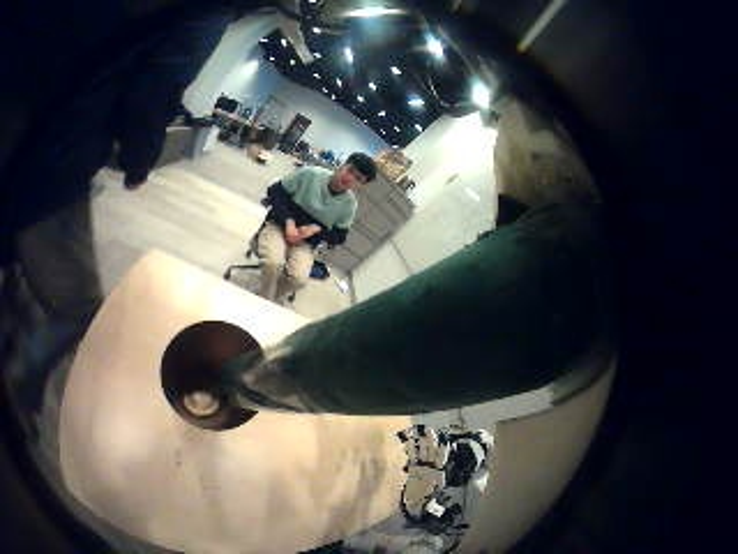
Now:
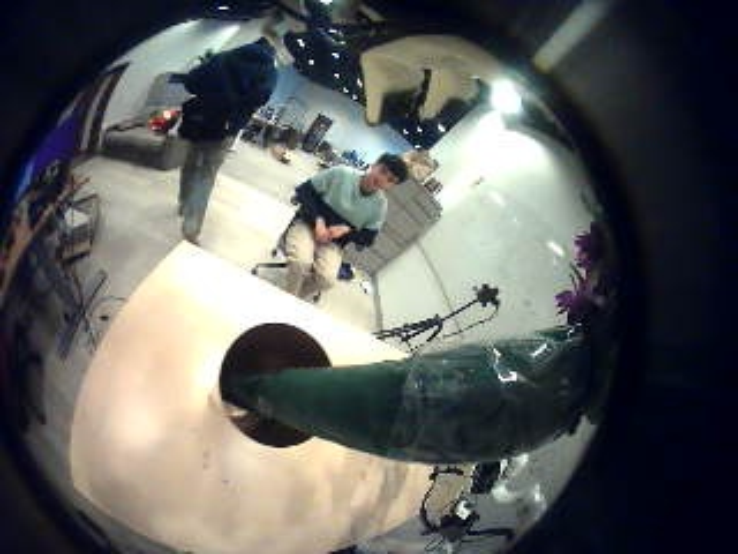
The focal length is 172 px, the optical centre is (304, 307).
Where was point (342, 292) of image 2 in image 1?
[317, 291]
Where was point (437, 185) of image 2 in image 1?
[410, 184]
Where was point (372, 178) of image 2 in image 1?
[340, 178]
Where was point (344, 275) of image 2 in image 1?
[318, 275]
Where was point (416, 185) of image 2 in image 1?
[388, 184]
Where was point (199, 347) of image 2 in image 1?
hidden
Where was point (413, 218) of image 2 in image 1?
[387, 216]
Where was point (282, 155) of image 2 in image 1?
[258, 155]
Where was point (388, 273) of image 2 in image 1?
[363, 271]
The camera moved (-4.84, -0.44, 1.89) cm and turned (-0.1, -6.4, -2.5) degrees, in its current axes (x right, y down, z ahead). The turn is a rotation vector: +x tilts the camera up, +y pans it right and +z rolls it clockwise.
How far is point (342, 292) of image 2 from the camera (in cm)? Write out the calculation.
Match in image 1: (317, 291)
Lens distortion: small
Without the rotation = (317, 291) rotated by (0.1, 6.4, 2.5) degrees = (337, 291)
Disparity in x = 337 - 342 = -5 px, too small to triangulate
Depth ≈ 201.5 cm
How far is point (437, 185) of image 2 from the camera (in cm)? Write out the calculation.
Match in image 1: (410, 184)
Lens distortion: too large to triangulate
Depth ≈ 143.4 cm
